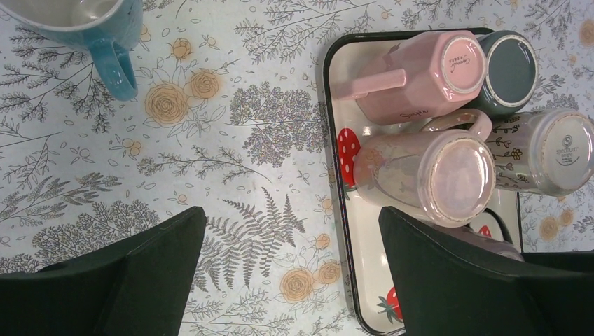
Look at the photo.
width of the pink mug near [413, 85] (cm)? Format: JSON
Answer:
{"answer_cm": 7.5}
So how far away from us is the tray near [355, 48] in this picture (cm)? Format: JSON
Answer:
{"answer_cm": 33.5}
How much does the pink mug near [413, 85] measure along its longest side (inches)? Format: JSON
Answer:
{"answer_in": 4.9}
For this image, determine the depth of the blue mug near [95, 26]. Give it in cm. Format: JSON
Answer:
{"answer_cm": 18.2}
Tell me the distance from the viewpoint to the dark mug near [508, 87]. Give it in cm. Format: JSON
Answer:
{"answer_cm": 29.8}
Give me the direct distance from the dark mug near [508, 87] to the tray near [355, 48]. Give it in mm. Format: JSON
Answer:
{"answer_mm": 160}
